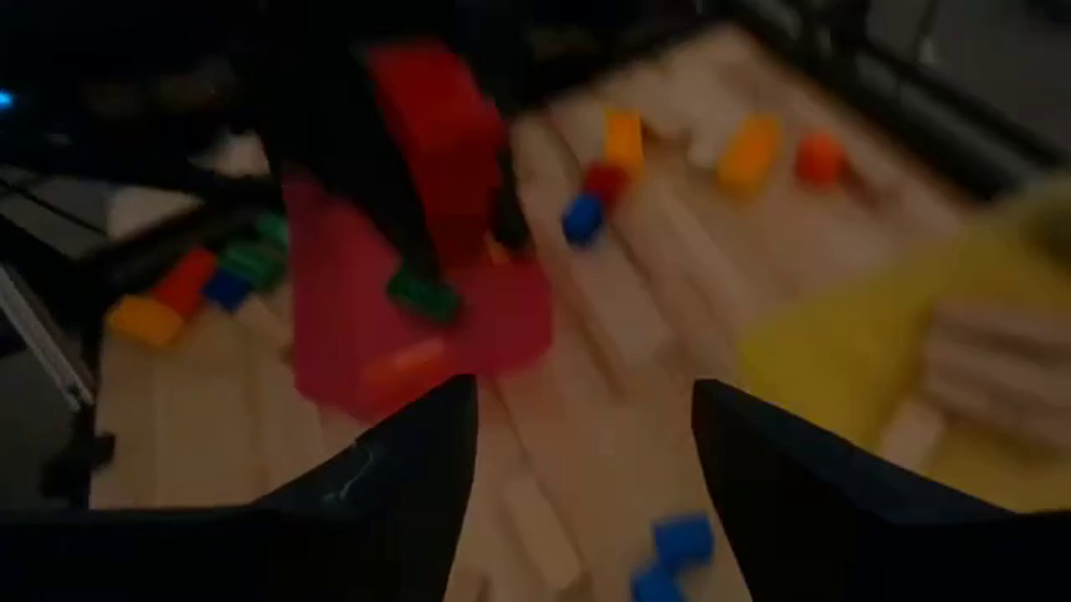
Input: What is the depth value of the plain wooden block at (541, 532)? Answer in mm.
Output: 333 millimeters or so.
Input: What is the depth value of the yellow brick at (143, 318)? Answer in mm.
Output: 493 millimeters or so.
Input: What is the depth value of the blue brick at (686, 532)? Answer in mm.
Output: 300 millimeters or so.
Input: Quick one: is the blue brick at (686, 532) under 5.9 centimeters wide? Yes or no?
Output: yes
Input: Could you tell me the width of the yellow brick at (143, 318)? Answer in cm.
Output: Somewhere near 3.7 centimeters.
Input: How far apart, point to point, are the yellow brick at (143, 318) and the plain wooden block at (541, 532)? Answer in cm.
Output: Around 41.8 centimeters.
